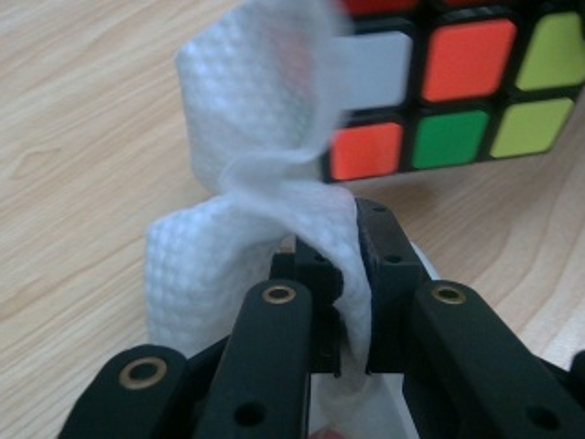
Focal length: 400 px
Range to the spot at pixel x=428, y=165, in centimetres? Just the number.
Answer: 9.1
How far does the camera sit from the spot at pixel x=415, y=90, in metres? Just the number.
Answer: 0.076
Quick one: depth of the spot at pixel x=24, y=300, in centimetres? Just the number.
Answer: 13.4
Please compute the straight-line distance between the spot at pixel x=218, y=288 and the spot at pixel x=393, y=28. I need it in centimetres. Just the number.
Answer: 6.6
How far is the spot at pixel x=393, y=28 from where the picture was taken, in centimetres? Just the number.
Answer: 6.6
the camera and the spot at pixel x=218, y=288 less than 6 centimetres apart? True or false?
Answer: false
